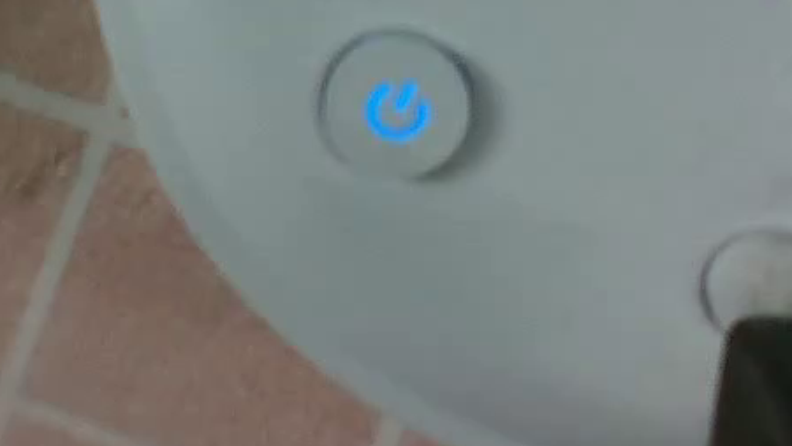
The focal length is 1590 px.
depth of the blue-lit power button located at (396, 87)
Approximately 16cm.
